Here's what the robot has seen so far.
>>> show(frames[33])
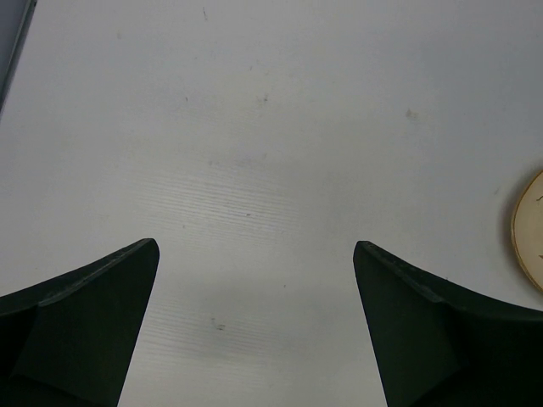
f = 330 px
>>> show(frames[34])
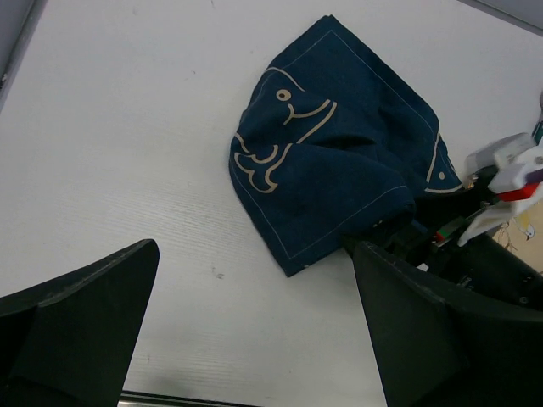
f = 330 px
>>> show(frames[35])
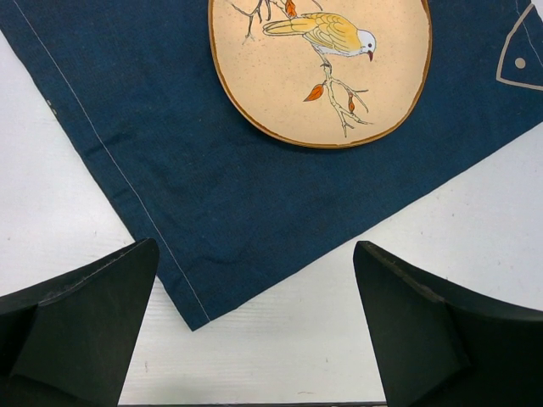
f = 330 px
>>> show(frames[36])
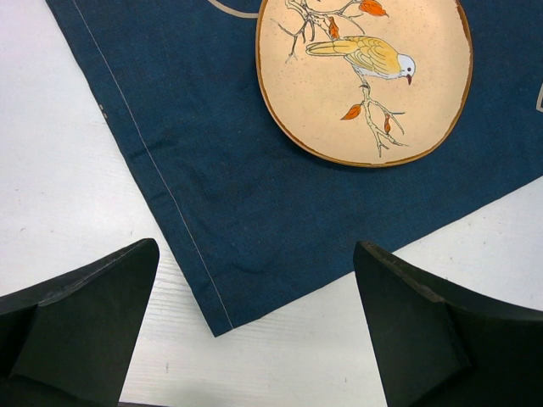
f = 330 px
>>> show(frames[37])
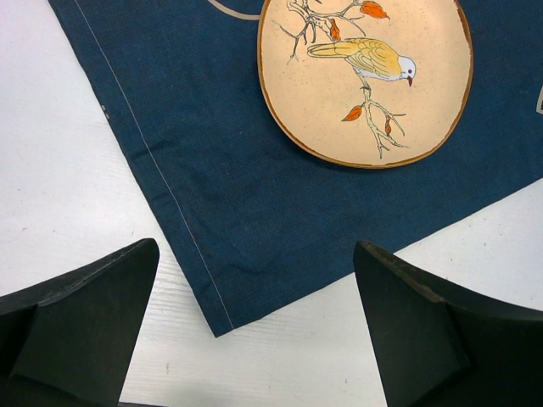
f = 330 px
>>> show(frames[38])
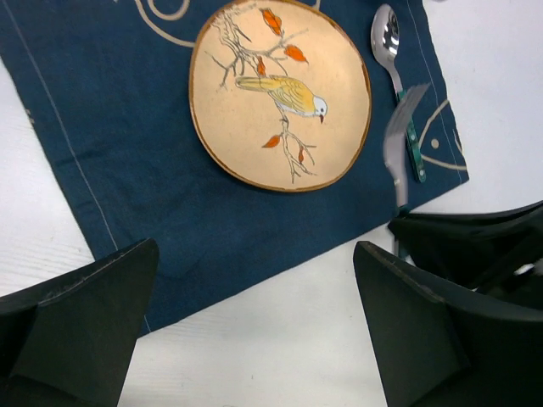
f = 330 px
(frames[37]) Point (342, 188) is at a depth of 30.6 cm.
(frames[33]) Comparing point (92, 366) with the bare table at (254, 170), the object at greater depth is the bare table at (254, 170).
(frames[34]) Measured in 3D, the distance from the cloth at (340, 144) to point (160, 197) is 23.5 cm.
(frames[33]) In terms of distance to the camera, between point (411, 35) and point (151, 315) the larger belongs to point (411, 35).
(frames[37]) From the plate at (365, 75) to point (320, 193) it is 11.6 cm.
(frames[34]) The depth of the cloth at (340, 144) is 42.9 cm.
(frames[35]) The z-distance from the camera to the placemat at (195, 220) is 28.5 cm.
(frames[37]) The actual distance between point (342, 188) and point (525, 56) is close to 23.5 cm.
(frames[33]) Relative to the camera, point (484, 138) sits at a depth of 44.4 cm.
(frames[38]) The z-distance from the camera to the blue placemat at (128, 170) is 30.5 cm.
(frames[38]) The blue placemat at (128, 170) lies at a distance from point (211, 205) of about 8.4 cm.
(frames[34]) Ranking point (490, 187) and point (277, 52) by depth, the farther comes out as point (277, 52).
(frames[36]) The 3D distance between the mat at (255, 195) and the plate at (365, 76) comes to 14.8 cm.
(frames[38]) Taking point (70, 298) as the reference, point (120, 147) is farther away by 21.8 cm.
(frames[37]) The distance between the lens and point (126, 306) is 11.7 cm.
